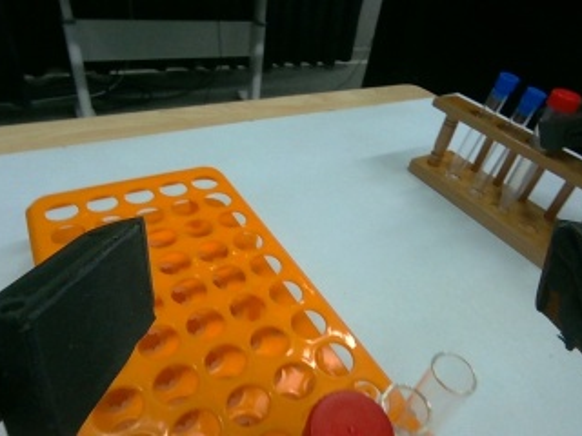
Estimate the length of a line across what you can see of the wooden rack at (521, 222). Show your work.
Actual size ≈ 9.2 cm
Edges: (521, 254), (572, 155)
Size in pixels = √((572 - 521)² + (254 - 155)²) = 111 px
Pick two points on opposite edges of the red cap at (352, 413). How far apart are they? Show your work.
Actual size ≈ 1.7 cm
Edges: (311, 413), (384, 413)
Size in pixels = 384 - 311 = 73 px
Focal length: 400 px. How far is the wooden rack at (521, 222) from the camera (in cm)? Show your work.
Distance = focal length × actual size / size in pixels = 400 × 9.2 / 111 = 33.2 cm
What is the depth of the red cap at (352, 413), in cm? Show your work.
Distance = focal length × actual size / size in pixels = 400 × 1.7 / 73 = 9.3 cm
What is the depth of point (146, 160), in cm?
37.4
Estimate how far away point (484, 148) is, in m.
0.413
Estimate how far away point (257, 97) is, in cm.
193.4
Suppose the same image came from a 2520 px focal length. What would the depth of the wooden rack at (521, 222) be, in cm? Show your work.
Distance = focal length × actual size / size in pixels = 2520 × 9.2 / 111 = 208.9 cm
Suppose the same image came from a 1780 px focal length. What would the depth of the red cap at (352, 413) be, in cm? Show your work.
Distance = focal length × actual size / size in pixels = 1780 × 1.7 / 73 = 41.5 cm
